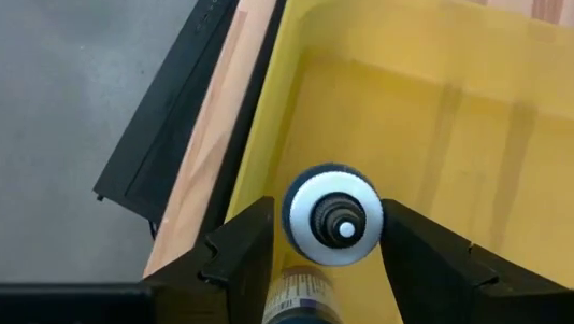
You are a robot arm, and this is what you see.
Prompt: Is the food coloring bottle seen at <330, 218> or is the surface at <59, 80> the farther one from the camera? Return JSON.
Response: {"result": "surface at <59, 80>"}

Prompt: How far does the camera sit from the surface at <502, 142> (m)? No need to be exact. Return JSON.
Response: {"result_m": 0.19}

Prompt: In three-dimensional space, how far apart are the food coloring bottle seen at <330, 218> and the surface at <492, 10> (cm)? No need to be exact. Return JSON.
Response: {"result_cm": 11}

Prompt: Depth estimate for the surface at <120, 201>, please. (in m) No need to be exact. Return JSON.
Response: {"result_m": 0.56}

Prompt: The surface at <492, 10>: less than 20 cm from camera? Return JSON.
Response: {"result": true}

